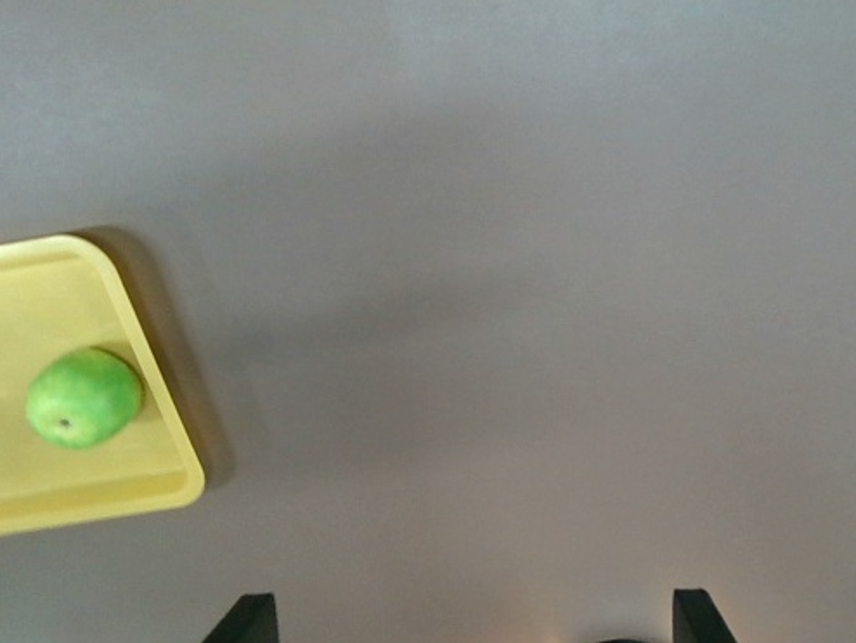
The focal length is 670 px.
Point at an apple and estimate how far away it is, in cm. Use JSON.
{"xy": [85, 397], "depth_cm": 54.9}
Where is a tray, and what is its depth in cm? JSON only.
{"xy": [144, 484], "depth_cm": 64.7}
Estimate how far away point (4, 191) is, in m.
0.54
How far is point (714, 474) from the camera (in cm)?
66.2
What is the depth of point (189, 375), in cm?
60.9
